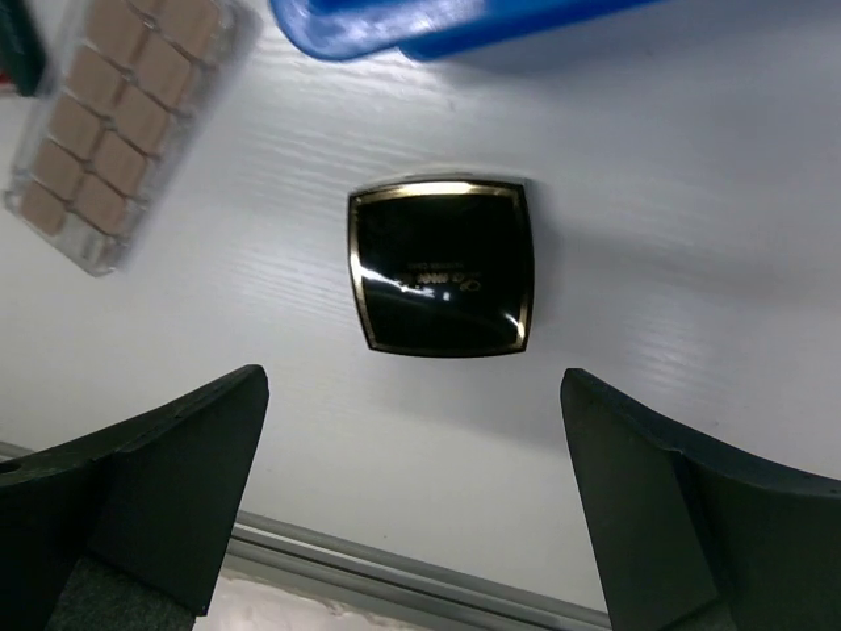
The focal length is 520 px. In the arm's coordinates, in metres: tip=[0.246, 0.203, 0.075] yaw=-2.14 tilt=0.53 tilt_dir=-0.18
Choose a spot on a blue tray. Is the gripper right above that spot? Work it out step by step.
Blue tray: at (331, 29)
Spot straight below the gripper: (442, 322)
Error right in the picture ≈ -0.009 m
Error up in the picture ≈ 0.087 m
Picture right, in the arm's axes = (cos(yaw), sin(yaw)) = (cos(-2.14), sin(-2.14)) = (-0.539, -0.842)
Picture up, in the arm's axes = (-sin(yaw), cos(yaw)) = (0.842, -0.539)
Move = error right * picture right + error up * picture up = -0.009 * (-0.539, -0.842) + 0.087 * (0.842, -0.539) = (0.078, -0.039) m
New position = tip + move = (0.246, 0.203) + (0.078, -0.039) = (0.324, 0.164) m
Distance to move = sqrt(0.078^2 + (-0.039)^2) = 0.087 m
Lined up (within 0.02 m)? 0.087 >= 0.02, so no
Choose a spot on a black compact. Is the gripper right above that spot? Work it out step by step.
Black compact: at (442, 253)
Spot straight below the gripper: (442, 322)
Error right in the picture ≈ -0.001 m
Error up in the picture ≈ 0.026 m
Picture right, in the arm's axes = (cos(yaw), sin(yaw)) = (cos(-2.14), sin(-2.14)) = (-0.539, -0.842)
Picture up, in the arm's axes = (-sin(yaw), cos(yaw)) = (0.842, -0.539)
Move = error right * picture right + error up * picture up = -0.001 * (-0.539, -0.842) + 0.026 * (0.842, -0.539) = (0.022, -0.013) m
New position = tip + move = (0.246, 0.203) + (0.022, -0.013) = (0.268, 0.190) m
Distance to move = sqrt(0.022^2 + (-0.013)^2) = 0.026 m
Lined up (within 0.02 m)? 0.026 >= 0.02, so no
